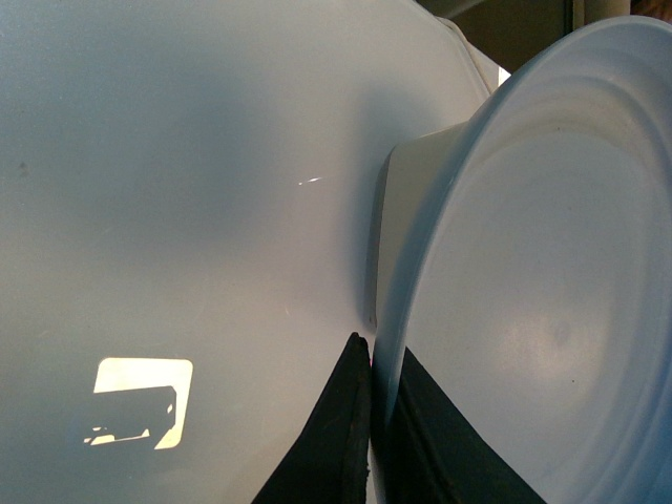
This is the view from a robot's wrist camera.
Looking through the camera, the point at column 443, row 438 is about 7 centimeters away.
